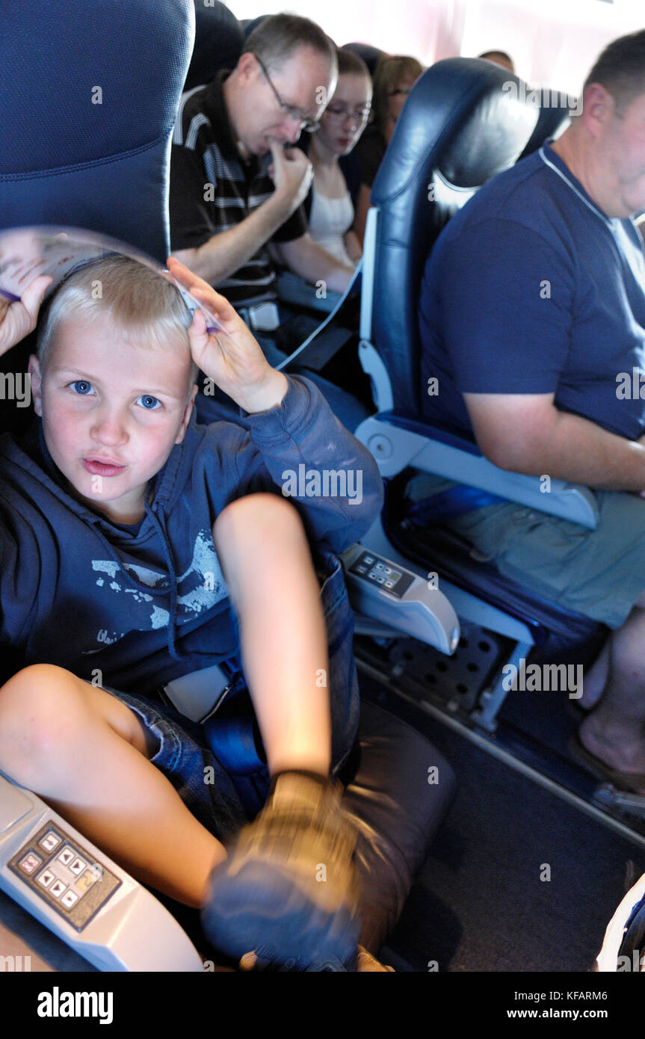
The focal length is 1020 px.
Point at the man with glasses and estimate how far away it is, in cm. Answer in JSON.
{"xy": [255, 170], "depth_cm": 192.3}
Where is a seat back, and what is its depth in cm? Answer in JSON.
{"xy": [430, 192], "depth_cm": 154.3}
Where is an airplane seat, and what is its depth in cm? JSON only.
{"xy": [403, 437], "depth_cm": 156.7}
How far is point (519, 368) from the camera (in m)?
1.445
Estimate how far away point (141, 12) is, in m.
1.038
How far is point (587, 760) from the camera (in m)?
1.691
